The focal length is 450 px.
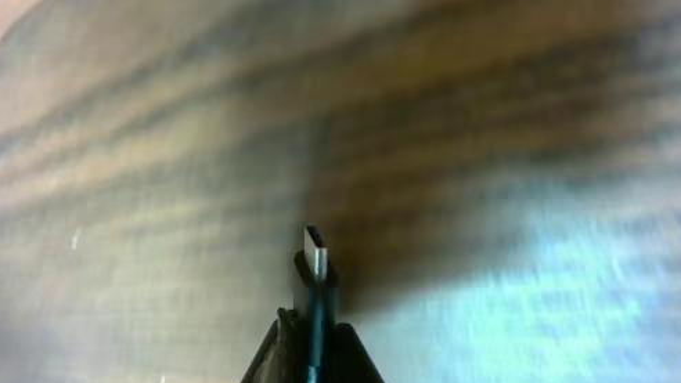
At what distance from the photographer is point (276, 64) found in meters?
0.074

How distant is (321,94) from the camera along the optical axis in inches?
2.94

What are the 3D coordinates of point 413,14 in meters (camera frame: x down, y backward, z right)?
(-0.026, -0.065, 0.010)

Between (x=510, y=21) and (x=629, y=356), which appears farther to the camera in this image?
(x=629, y=356)

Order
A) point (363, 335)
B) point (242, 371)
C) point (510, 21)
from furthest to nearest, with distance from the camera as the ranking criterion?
point (242, 371) > point (363, 335) > point (510, 21)

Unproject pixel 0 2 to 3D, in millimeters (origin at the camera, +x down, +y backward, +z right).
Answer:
(-37, -83, -66)

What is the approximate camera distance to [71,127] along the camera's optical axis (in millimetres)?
95

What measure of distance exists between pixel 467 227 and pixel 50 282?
0.391ft

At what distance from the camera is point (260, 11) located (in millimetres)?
70

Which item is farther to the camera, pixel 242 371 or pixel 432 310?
pixel 242 371

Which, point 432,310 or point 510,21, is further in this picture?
point 432,310

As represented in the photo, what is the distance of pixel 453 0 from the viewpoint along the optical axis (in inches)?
2.45

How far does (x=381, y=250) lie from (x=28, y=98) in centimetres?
8.2

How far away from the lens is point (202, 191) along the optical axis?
93 millimetres

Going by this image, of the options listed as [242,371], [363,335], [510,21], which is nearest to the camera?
[510,21]

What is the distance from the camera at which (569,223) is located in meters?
0.074

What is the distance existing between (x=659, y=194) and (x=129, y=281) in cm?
11.7

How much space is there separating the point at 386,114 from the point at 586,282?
4.6 cm

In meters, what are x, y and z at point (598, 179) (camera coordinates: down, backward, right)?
(-0.002, -0.069, 0.039)

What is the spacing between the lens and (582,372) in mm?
90

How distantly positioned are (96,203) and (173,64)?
4.6 centimetres

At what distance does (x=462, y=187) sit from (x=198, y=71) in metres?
0.051

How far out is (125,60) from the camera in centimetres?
8.2
